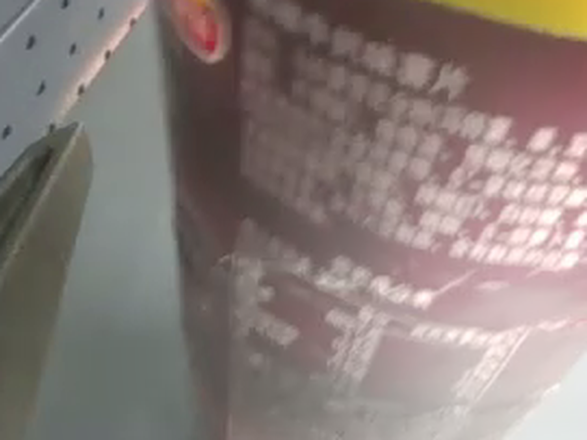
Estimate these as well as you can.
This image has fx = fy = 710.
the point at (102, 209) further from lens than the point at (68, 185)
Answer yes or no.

Yes

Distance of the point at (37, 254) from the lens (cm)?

10.2

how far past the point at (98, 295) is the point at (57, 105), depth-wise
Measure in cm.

4.3

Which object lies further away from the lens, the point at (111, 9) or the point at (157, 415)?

point at (111, 9)

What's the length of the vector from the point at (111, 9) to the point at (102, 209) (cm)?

9.9

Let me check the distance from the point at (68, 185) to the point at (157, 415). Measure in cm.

12.7

